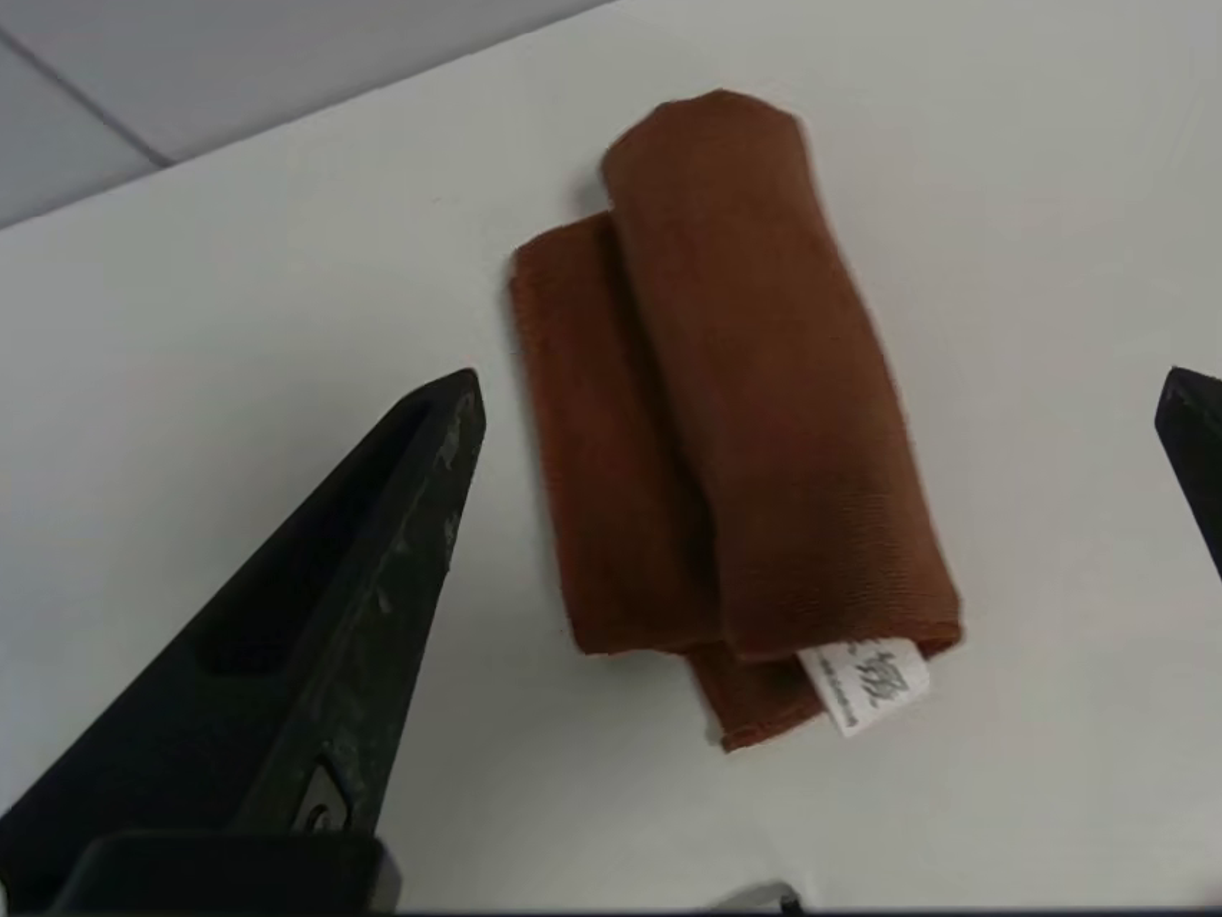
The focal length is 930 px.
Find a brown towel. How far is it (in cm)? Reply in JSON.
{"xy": [749, 553], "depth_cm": 21.7}
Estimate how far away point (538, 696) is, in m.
0.264
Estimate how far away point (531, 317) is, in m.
0.281
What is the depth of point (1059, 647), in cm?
25.6
